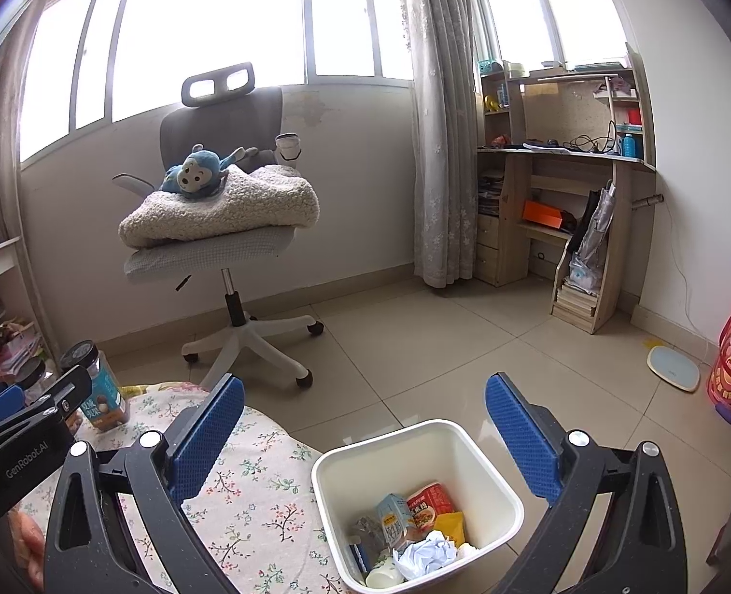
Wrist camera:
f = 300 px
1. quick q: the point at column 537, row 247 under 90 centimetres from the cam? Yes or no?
no
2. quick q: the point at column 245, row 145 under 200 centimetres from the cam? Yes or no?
yes
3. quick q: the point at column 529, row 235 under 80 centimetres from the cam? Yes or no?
no
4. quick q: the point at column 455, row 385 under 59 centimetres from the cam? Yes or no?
no
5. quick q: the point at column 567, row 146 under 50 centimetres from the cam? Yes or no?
no
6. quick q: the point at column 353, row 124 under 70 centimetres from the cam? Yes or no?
no
